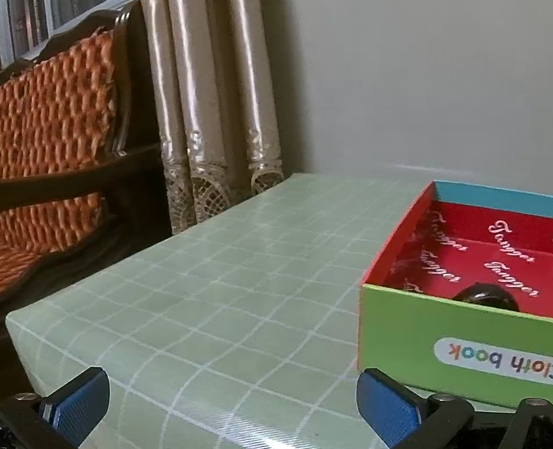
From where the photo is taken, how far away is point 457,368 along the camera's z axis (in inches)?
7.89

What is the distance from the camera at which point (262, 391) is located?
224mm

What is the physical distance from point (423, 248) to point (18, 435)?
0.367 metres

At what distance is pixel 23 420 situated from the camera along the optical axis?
73 mm

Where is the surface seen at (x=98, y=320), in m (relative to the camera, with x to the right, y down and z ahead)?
(-0.140, 0.075, 0.309)

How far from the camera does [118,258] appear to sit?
2.614 ft

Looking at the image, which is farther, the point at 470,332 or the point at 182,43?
the point at 182,43

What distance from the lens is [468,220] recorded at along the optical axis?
15.85 inches

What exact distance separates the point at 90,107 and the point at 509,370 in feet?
2.950

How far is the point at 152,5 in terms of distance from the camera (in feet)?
2.201

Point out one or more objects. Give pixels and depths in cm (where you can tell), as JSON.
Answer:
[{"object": "wooden sofa", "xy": [24, 174]}, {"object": "shallow box", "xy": [502, 368], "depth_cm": 18.7}, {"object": "dark fruit", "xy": [485, 296], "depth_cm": 19.0}]

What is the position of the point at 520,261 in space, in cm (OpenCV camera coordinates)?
(23.2, 2.8, 35.6)

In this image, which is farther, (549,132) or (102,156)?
(102,156)

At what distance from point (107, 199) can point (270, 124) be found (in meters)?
0.361

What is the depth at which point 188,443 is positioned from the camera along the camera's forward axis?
0.207m

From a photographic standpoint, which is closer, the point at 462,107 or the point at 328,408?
the point at 328,408

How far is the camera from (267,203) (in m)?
0.583

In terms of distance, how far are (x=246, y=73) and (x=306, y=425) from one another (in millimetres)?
651
